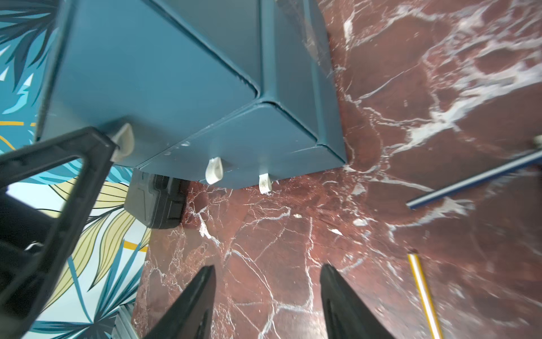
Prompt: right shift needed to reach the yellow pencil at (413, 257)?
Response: Yes.

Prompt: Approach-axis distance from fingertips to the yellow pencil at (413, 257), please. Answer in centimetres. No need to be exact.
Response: 5

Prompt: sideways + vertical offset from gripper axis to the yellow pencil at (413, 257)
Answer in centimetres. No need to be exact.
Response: right 13, down 5

